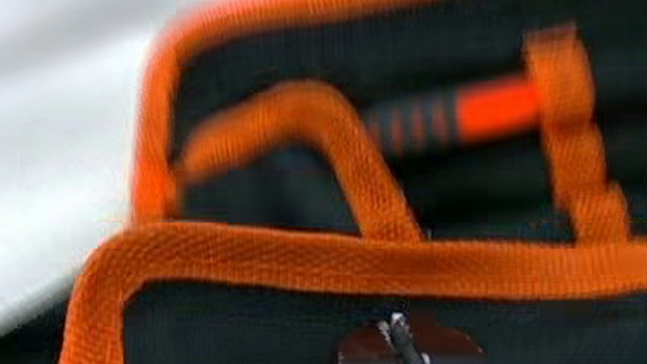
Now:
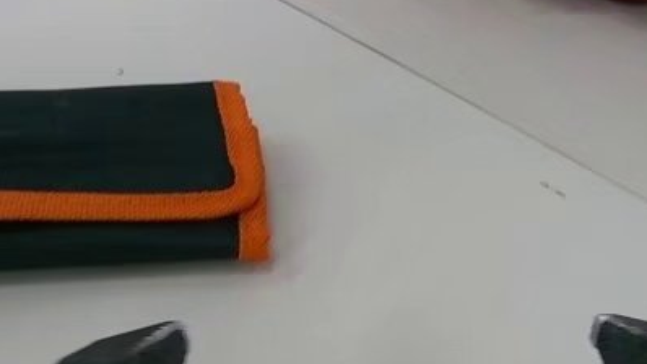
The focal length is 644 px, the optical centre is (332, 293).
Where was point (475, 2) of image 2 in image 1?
out of view
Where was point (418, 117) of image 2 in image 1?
out of view
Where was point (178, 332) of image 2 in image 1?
on the gripper
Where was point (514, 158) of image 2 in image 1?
out of view
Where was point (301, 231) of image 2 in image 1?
out of view
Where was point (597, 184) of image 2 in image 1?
out of view
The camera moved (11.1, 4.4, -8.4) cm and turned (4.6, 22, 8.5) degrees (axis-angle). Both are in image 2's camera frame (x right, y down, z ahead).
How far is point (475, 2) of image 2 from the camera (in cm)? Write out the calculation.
Same point in image 1: out of view, so can't triangulate
Depth ≈ 32.1 cm
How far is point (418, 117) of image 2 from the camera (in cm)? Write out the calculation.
Same point in image 1: out of view, so can't triangulate
Depth ≈ 24.4 cm
